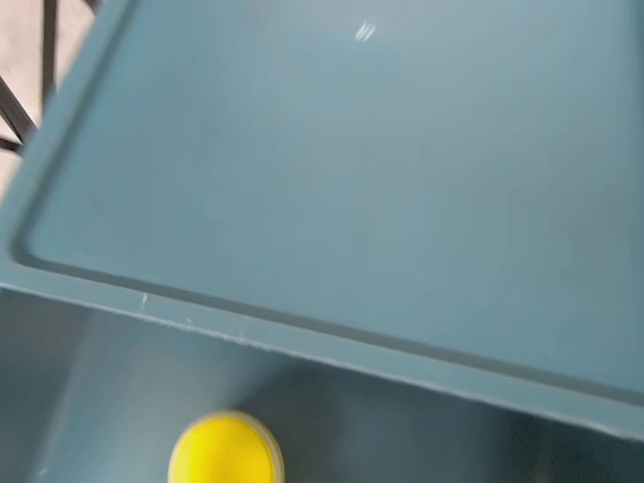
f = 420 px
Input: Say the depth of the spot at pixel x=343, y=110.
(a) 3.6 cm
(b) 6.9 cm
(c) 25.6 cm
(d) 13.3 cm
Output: d
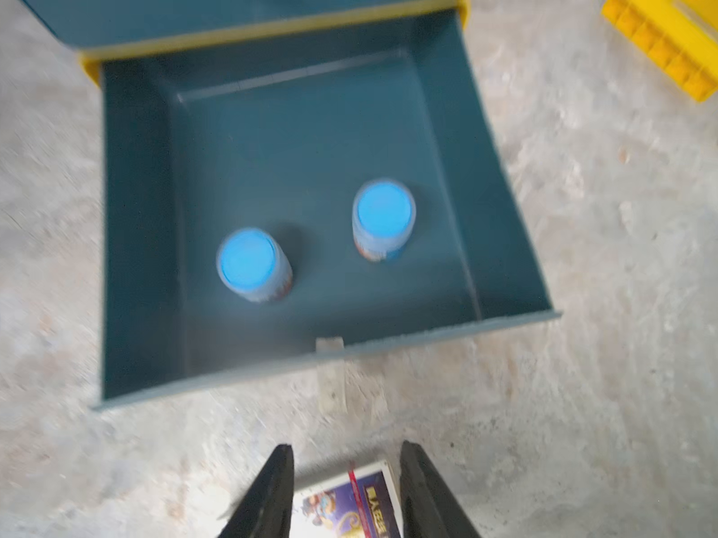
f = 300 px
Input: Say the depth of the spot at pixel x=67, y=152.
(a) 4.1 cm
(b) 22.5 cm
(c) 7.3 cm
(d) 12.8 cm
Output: b
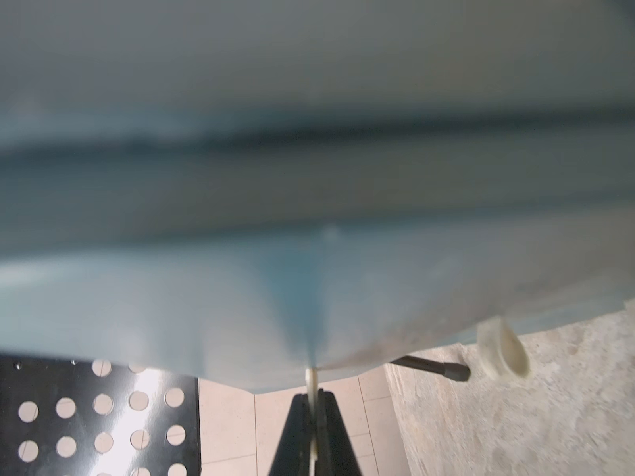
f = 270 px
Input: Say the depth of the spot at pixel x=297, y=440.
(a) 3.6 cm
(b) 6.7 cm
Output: b
